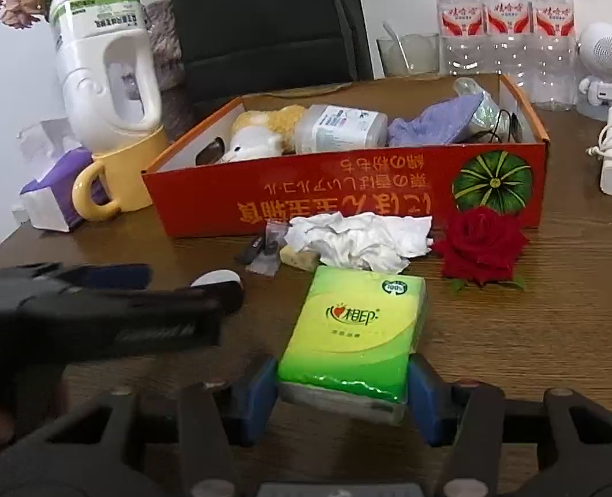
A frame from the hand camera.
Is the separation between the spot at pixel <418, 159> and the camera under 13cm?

no

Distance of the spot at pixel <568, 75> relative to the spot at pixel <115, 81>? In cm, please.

It's about 57.0cm.

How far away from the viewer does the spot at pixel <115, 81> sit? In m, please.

Approximately 0.428m.

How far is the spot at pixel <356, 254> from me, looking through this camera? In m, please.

It's 0.271m away.

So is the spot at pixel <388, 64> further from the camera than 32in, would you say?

no

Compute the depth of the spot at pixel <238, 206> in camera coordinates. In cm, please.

About 34.7cm.

